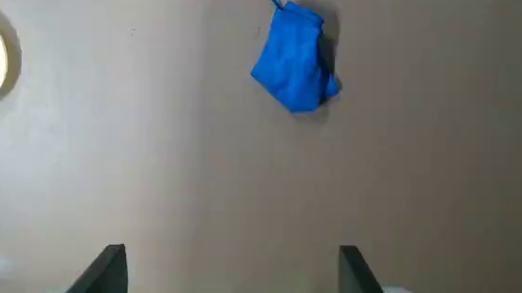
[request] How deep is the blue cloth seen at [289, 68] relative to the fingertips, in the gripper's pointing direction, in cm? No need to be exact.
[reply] 40 cm
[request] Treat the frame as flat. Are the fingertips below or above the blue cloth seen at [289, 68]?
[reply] Below
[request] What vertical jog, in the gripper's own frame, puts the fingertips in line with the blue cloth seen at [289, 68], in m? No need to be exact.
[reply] Up by 0.09 m
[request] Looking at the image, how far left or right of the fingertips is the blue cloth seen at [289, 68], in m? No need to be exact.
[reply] Right by 0.06 m
